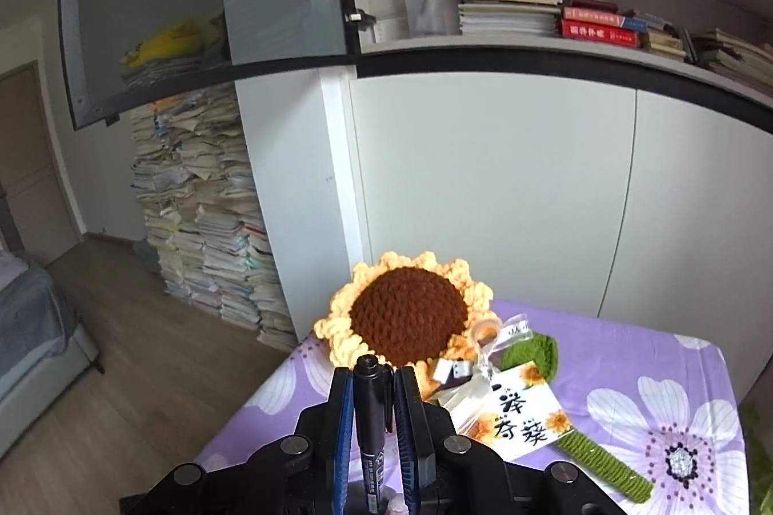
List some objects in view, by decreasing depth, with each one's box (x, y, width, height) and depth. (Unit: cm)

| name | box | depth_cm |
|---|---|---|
| stack of papers | [131, 84, 166, 267] | 104.2 |
| red book | [562, 19, 76, 29] | 38.4 |
| crocheted sunflower | [314, 252, 182, 147] | 36.2 |
| white card | [467, 363, 104, 99] | 28.8 |

